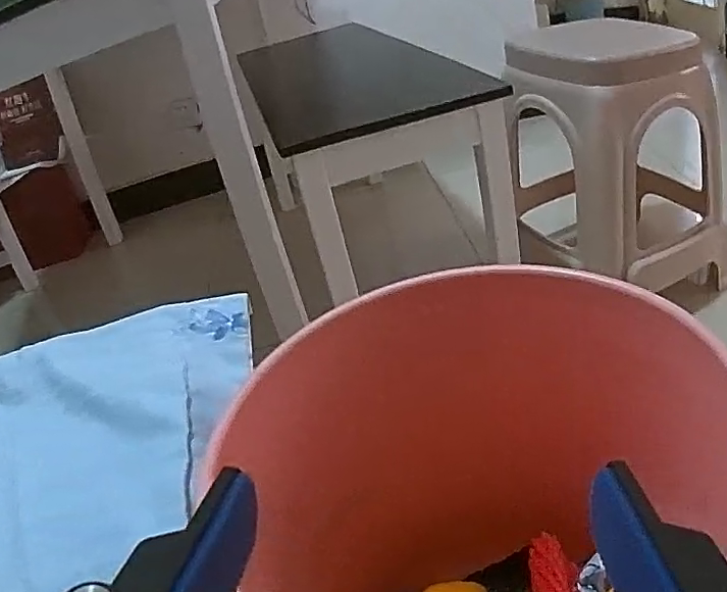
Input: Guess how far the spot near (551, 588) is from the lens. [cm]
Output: 28.0
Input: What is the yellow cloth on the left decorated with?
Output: The cloth is light blue, with a blue flower-like design.
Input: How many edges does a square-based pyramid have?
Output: Eight edges
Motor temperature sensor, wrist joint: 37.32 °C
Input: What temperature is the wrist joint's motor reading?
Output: 37.32 °C
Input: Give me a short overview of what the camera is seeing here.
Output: The camera looks over and into a round, pinkish-red container with a few colourful items at the bottom, and the gripper's two fingers show at the lower edge. A light blue cloth lies to the left. Behind are a table leg, a dark-topped seat or small table with white legs, and a beige stool on a tiled floor.
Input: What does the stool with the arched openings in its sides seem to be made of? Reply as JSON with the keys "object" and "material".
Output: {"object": "stool", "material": "plastic"}
